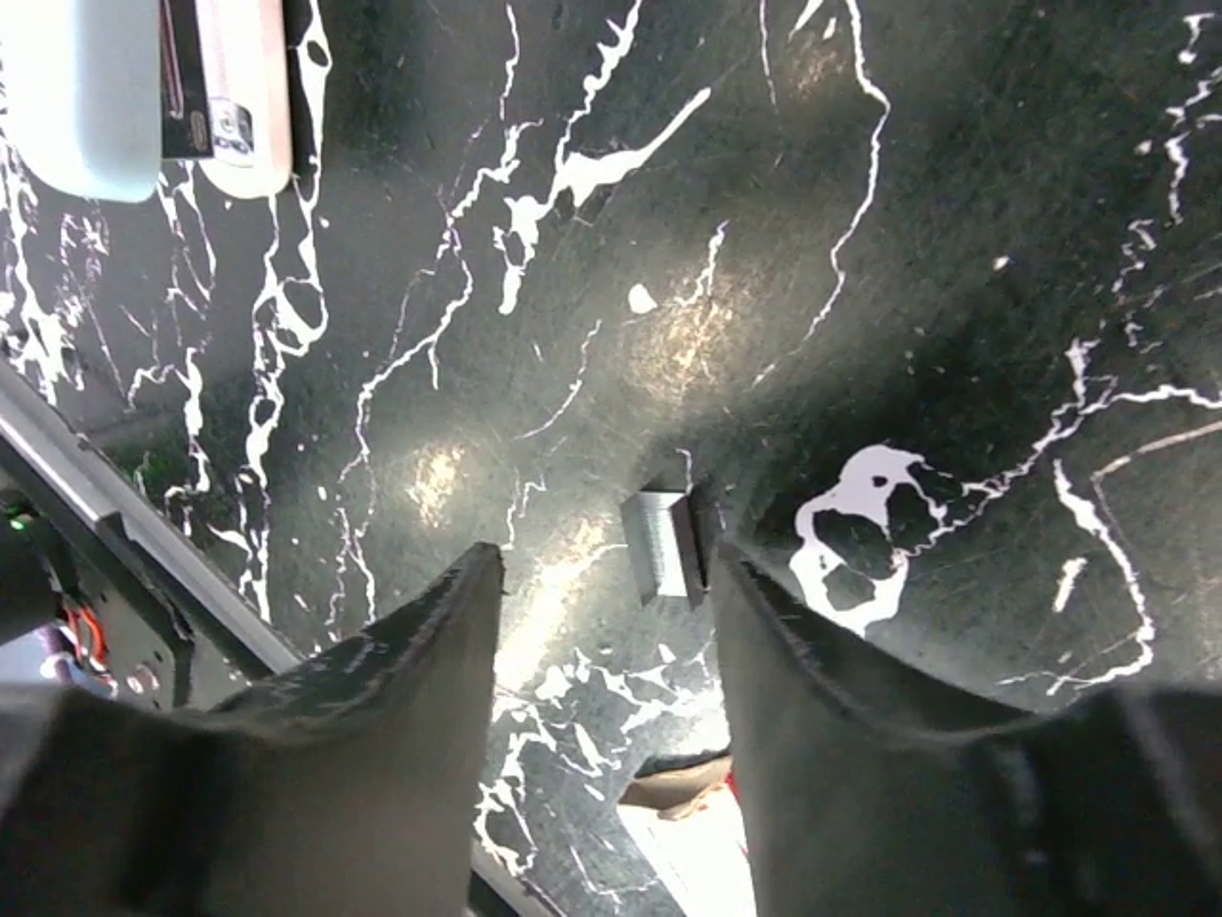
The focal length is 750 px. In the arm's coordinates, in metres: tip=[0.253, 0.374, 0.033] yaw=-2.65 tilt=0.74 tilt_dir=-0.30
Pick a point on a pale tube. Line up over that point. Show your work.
Pale tube: at (77, 85)
Spot straight below the gripper: (661, 525)
Gap right in the image ~ -0.097 m
Gap up in the image ~ 0.090 m
Image right, in the arm's axes = (cos(yaw), sin(yaw)) = (cos(-2.65), sin(-2.65)) = (-0.882, -0.472)
Image up, in the arm's axes = (-sin(yaw), cos(yaw)) = (0.472, -0.882)
Move = gap right * image right + gap up * image up = -0.097 * (-0.882, -0.472) + 0.090 * (0.472, -0.882) = (0.128, -0.034) m
Target = tip + move = (0.253, 0.374) + (0.128, -0.034) = (0.381, 0.340) m
Length of the move = sqrt(0.128**2 + (-0.034)**2) = 0.132 m
Lined up to begin with (within 0.02 m)? 0.132 >= 0.02, so no
